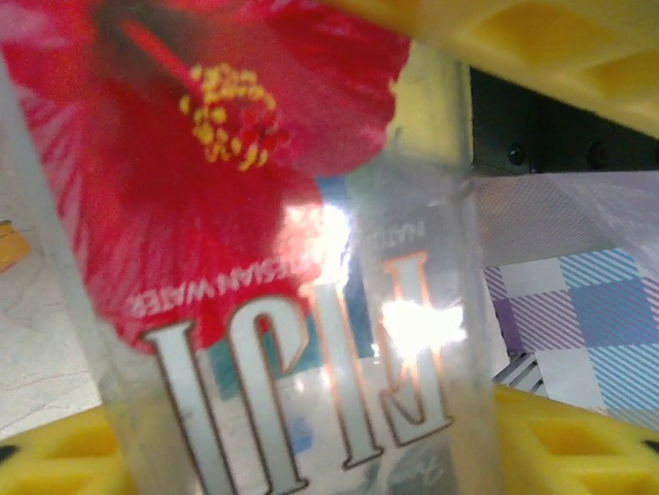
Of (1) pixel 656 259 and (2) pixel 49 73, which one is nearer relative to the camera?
(2) pixel 49 73

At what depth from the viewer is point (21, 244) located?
20.7 centimetres

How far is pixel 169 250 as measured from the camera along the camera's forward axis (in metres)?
0.044

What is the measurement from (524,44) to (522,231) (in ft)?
1.079

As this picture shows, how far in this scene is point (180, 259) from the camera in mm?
44

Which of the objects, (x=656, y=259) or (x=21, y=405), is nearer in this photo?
(x=21, y=405)

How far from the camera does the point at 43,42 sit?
0.039 m

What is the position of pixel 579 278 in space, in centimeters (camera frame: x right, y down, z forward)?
(36.2, 4.3, 56.8)

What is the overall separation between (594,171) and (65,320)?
275mm

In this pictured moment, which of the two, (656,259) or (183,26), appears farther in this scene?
(656,259)

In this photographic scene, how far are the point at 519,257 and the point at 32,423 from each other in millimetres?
392

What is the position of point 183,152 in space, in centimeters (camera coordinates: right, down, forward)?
(-1.5, -1.0, 4.3)

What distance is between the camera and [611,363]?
556 millimetres

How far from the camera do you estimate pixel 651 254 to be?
0.904 feet

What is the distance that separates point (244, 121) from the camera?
0.043m

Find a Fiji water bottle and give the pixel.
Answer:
[256, 258]

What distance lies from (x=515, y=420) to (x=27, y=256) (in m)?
0.273

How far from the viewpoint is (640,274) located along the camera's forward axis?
51.8 cm
